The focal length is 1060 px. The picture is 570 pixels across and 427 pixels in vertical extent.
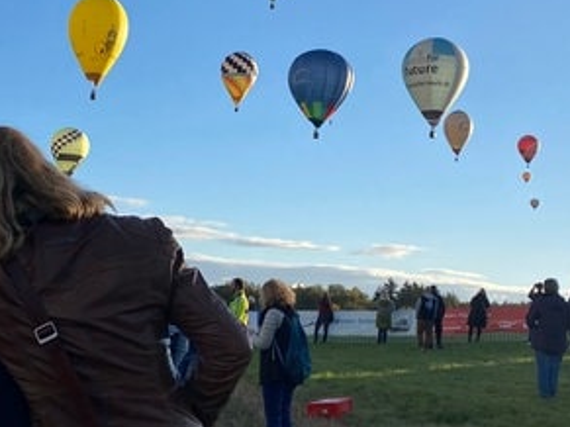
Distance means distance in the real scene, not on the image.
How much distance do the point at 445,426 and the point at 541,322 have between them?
3268mm

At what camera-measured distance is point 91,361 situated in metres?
2.69

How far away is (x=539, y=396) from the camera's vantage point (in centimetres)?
1447

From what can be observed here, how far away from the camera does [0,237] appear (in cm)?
261

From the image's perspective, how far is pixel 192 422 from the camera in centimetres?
300

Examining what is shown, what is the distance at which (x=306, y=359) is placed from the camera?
9.19 m

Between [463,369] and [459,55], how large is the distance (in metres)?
11.7

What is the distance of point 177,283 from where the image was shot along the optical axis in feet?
9.50

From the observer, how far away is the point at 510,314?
38.4 meters

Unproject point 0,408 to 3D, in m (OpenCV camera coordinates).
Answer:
(-0.70, 0.48, 2.59)

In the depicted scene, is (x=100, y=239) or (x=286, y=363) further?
(x=286, y=363)

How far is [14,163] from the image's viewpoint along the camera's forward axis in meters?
2.75

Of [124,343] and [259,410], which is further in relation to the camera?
[259,410]

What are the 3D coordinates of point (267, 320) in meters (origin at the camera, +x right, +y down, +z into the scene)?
(-0.16, 0.93, 9.40)

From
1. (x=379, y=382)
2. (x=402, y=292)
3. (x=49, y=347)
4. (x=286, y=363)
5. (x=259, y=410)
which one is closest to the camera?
(x=49, y=347)

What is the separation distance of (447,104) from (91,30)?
1049 centimetres

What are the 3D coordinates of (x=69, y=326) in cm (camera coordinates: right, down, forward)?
(-54, 28, 266)

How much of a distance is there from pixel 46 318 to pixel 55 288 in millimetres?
86

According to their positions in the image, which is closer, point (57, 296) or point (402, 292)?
point (57, 296)

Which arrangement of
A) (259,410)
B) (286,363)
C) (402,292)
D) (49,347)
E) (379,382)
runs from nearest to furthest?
(49,347) < (286,363) < (259,410) < (379,382) < (402,292)

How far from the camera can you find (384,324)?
30760mm

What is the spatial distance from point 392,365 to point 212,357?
1826 centimetres

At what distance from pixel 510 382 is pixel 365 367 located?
4526mm
